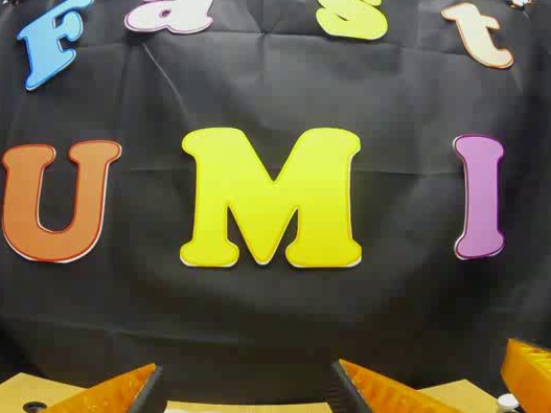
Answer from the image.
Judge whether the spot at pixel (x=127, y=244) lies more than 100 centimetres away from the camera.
no

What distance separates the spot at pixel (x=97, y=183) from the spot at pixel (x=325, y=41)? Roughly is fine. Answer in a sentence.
It's about 60 centimetres.

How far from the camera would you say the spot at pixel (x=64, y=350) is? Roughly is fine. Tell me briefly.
53 centimetres.

